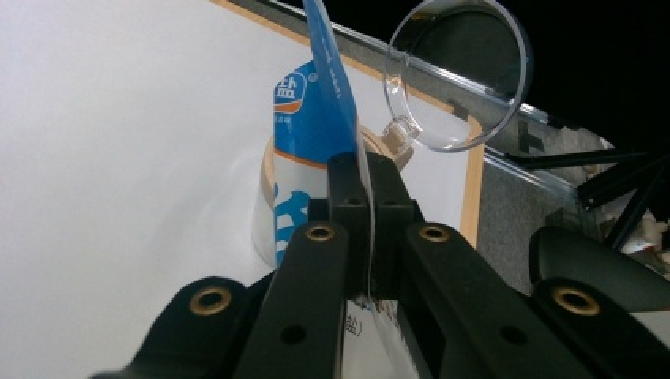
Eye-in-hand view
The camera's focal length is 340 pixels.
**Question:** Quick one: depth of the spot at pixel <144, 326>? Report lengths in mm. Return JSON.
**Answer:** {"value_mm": 211}

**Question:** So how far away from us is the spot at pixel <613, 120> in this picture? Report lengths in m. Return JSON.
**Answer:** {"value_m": 1.18}

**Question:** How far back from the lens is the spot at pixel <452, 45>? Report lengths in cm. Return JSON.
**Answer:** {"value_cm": 18}

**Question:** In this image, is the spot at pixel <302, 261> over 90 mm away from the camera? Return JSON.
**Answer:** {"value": false}

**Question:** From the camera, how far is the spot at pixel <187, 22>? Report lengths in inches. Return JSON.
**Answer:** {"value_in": 14}

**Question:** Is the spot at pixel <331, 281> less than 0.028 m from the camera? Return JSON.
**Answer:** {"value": false}

